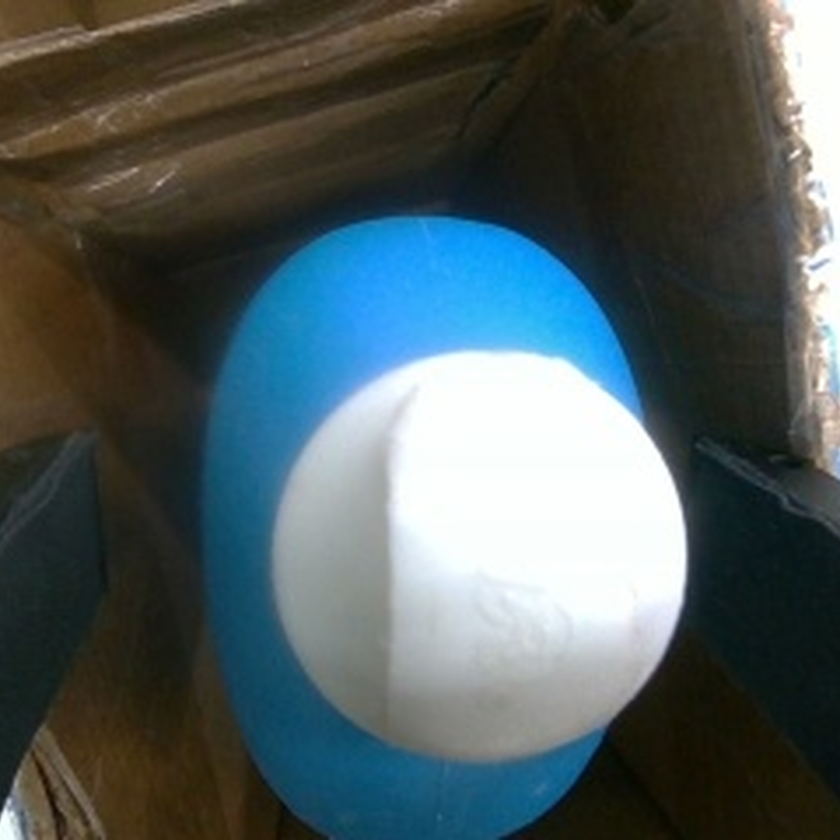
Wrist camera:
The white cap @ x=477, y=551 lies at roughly 5cm from the camera.
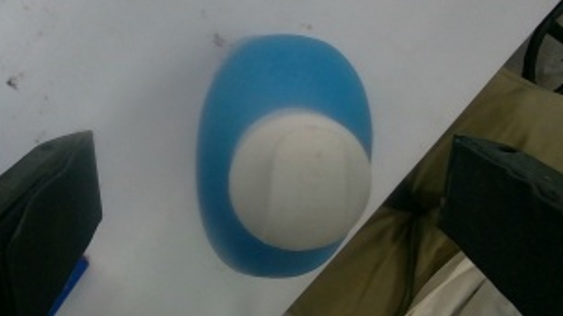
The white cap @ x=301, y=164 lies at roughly 9cm from the camera.
